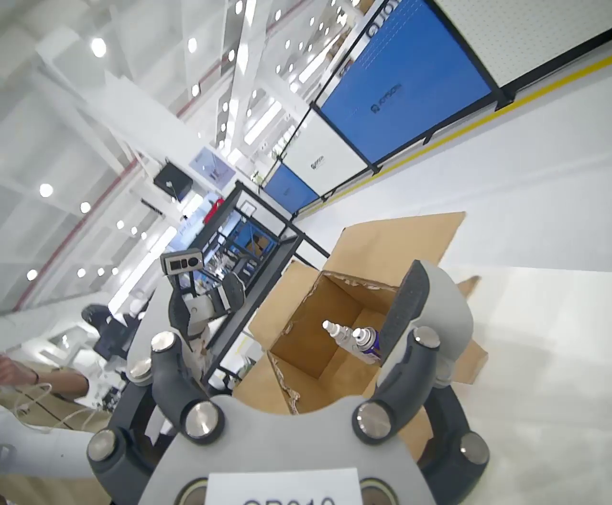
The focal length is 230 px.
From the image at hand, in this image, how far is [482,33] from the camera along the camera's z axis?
134.2 centimetres

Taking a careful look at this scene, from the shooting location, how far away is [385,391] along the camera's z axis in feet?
0.210

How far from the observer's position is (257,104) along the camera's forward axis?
5.822m

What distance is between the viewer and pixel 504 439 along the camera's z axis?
0.792 ft

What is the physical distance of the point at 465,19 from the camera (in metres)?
1.321

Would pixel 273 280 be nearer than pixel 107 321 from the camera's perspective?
Yes

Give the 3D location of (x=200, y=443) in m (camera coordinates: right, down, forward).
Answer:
(-0.024, 0.046, 0.053)

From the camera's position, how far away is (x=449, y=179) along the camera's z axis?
1574 mm

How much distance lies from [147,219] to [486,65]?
644.3cm

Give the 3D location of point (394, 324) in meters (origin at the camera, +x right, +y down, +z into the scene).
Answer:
(0.038, 0.029, 0.091)

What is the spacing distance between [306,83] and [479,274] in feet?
21.957

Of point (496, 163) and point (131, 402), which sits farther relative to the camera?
point (496, 163)

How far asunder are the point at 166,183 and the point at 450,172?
3.495m

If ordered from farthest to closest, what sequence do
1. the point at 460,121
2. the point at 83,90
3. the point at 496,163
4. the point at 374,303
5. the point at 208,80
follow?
1. the point at 208,80
2. the point at 83,90
3. the point at 460,121
4. the point at 496,163
5. the point at 374,303

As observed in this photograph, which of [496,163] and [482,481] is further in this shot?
[496,163]

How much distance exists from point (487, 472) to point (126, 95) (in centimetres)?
477.7

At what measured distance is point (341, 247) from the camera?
0.509m

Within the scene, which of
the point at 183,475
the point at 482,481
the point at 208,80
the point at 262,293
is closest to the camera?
the point at 183,475

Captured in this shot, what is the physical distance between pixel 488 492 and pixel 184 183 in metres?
3.853

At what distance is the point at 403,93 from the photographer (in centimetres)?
197.2

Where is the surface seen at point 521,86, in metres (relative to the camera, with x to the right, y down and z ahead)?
(1.561, -1.167, 1.425)

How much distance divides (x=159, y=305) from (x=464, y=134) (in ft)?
7.817

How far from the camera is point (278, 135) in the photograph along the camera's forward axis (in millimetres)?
5906
